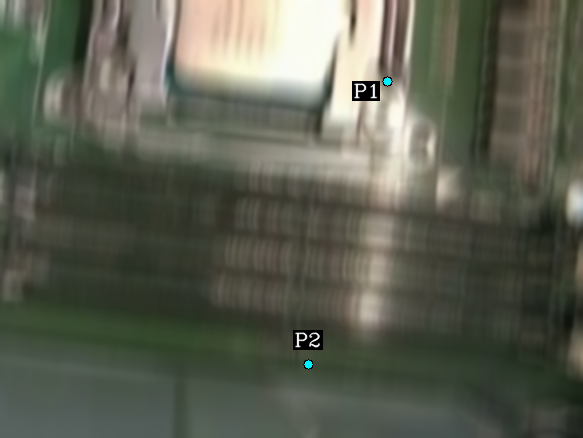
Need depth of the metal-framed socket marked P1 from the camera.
18.9 cm
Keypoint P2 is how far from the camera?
18.1 cm
